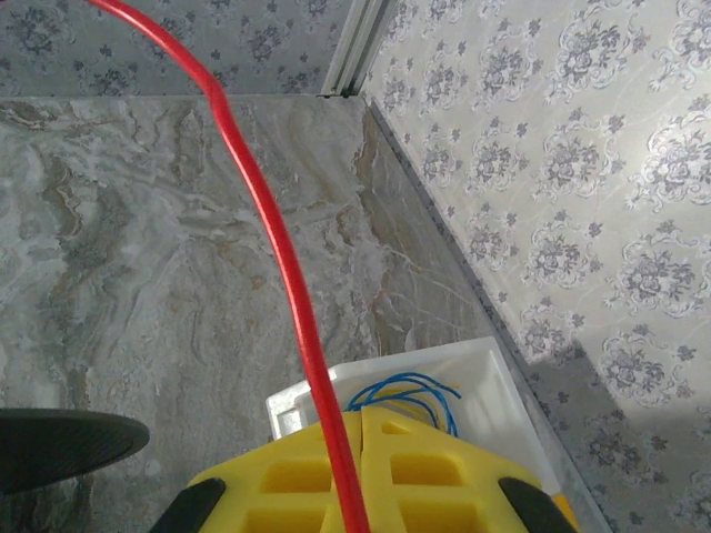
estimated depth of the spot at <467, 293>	47.7 centimetres
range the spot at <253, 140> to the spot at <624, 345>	41.7 centimetres
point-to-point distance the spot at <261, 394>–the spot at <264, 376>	1.5 centimetres
